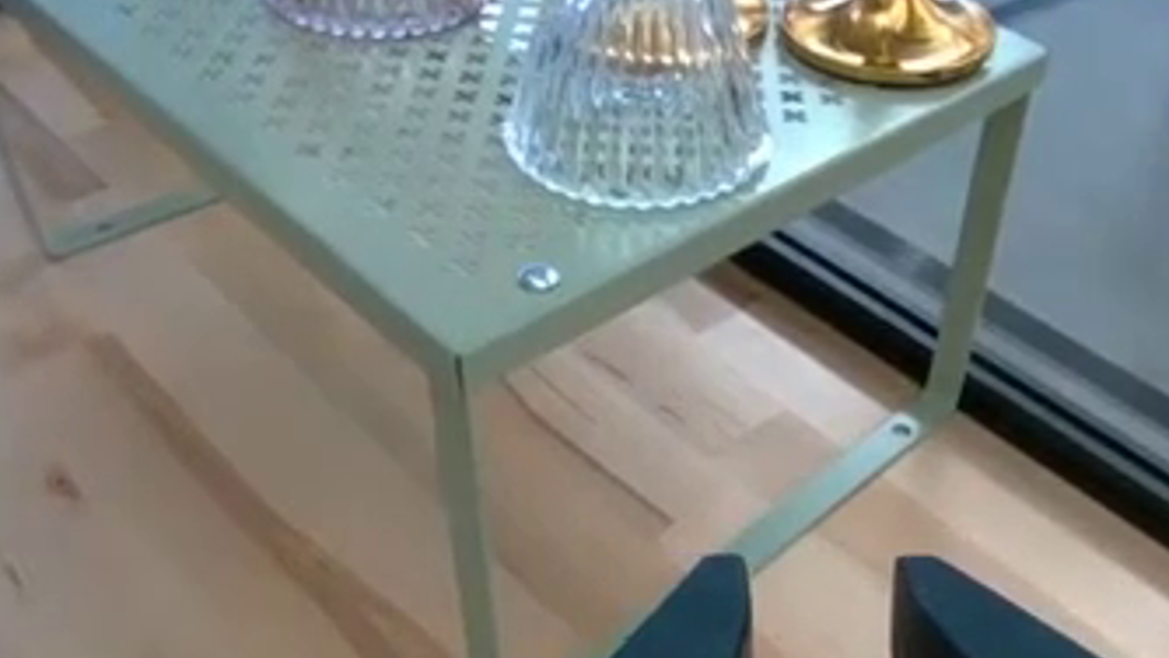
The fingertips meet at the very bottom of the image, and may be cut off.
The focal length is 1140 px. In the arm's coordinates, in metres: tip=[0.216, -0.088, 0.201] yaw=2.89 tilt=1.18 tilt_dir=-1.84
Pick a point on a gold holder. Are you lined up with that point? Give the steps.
Gold holder: at (876, 29)
Spot straight below the gripper: below the image
Offset right in the image ≈ 0.032 m
Offset up in the image ≈ 0.255 m
Image right, in the arm's axes = (cos(yaw), sin(yaw)) = (cos(2.89), sin(2.89)) = (-0.969, 0.249)
Image up, in the arm's axes = (-sin(yaw), cos(yaw)) = (-0.249, -0.969)
Move = offset right × image right + offset up × image up = 0.032 × (-0.969, 0.249) + 0.255 × (-0.249, -0.969) = (-0.095, -0.239) m
Target = tip + move = (0.216, -0.088) + (-0.095, -0.239) = (0.121, -0.327) m
Length of the move = √((-0.095)² + (-0.239)²) = 0.257 m
Lined up (within 0.02 m)? 0.257 ≥ 0.02, so no
